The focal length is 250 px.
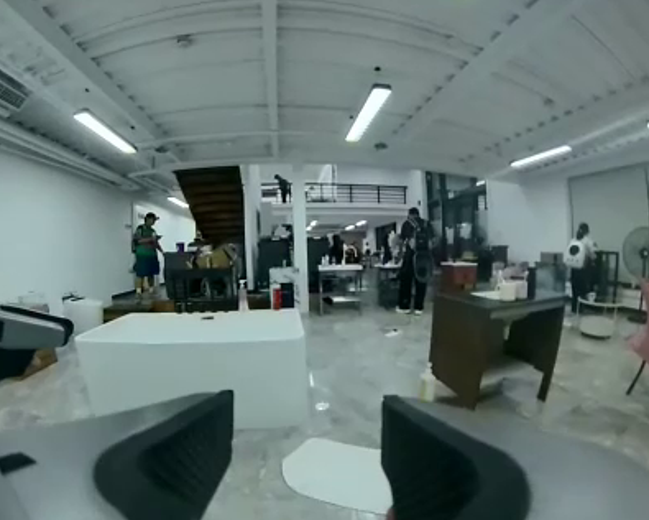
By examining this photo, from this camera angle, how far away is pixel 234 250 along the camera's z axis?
4332 mm

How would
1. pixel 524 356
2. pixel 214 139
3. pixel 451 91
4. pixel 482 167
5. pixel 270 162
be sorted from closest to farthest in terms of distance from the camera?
pixel 524 356
pixel 451 91
pixel 214 139
pixel 270 162
pixel 482 167

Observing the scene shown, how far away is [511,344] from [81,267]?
561.0cm

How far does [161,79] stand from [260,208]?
356.5 centimetres

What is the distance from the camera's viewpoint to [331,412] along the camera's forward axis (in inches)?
56.67

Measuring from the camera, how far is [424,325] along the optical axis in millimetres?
3307

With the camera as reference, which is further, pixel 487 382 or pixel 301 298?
pixel 301 298

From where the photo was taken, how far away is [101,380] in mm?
1084

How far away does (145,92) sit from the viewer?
209.2 cm

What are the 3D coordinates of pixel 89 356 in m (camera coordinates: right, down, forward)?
(-1.415, 0.569, 1.067)

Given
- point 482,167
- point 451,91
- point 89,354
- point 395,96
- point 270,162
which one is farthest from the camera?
point 482,167

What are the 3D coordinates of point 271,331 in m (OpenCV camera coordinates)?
(-0.312, 0.426, 1.411)

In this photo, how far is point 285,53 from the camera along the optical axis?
6.436 feet

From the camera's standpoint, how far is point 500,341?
1630mm

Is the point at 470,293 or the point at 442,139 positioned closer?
the point at 470,293

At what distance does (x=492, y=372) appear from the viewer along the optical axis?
1.42 metres

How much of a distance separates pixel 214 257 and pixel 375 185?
3.86 meters

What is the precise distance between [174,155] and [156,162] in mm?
605

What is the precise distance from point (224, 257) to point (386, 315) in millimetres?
2862

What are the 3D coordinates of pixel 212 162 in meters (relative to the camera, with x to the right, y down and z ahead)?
(-1.921, -1.722, 3.919)

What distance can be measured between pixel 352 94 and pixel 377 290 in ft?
11.16

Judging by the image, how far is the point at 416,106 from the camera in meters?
2.91

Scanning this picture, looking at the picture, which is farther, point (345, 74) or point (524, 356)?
point (345, 74)
